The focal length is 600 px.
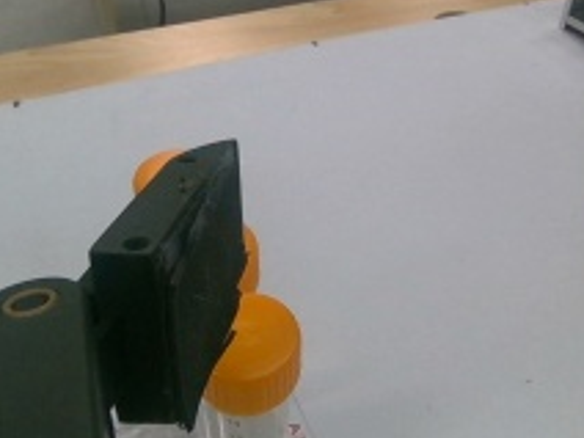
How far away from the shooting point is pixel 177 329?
7.5 cm

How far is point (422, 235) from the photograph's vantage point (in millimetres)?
297

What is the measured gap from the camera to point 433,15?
50.3 centimetres

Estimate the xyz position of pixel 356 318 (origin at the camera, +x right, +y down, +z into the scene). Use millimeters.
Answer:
(29, 43, 264)

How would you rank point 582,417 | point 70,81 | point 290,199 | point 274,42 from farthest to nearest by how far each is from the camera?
1. point 274,42
2. point 70,81
3. point 290,199
4. point 582,417

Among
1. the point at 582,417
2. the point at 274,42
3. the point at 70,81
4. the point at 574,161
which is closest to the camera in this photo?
the point at 582,417

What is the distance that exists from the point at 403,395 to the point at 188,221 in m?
0.181

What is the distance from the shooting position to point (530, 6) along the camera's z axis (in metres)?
0.475

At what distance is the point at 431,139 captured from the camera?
352 millimetres

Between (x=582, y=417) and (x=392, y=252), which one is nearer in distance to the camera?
(x=582, y=417)

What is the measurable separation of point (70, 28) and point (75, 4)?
16.8 centimetres

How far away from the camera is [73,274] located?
0.284m

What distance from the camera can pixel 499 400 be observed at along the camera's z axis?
235 millimetres

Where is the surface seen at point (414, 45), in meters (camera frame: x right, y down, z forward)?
(0.092, -0.129, 0.431)

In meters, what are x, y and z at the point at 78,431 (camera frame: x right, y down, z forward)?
(-0.018, 0.018, 0.054)

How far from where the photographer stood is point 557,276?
0.277 meters

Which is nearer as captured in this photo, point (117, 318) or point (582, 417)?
point (117, 318)

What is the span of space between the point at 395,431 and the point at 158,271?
181mm

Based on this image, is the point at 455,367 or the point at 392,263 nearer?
the point at 455,367

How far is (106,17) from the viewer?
5.112 feet

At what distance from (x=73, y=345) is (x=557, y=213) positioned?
29.3 cm

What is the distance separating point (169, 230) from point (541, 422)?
0.667 feet
